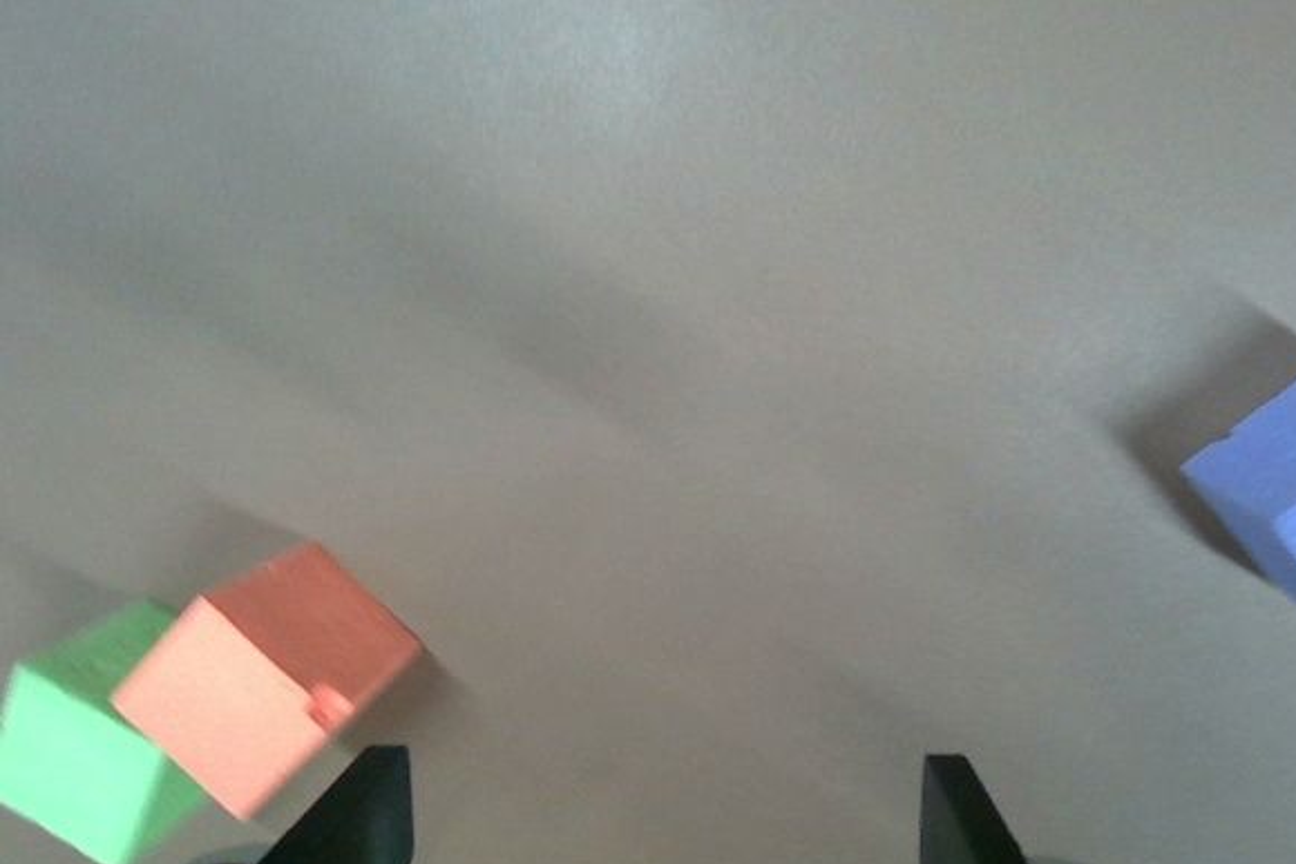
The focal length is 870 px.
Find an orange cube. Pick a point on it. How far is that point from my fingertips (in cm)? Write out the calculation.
Where the fingertips would meet: at (667, 798), depth ~ 16.4 cm
Orange cube: at (284, 650), depth ~ 28.9 cm
Forward = object depth - fingertip depth = 28.9 - 16.4 = 12.5 cm
Right of the fingertips ~ -13.6 cm
Down from the fingertips ~ -0.2 cm
Straight-line distance = sqrt(forward**2 + right**2 + down**2) = sqrt(12.5**2 + (-13.6)**2 + (-0.2)**2) = 18.5 cm
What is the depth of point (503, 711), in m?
0.347
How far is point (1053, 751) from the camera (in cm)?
32.7
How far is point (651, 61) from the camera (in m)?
0.280
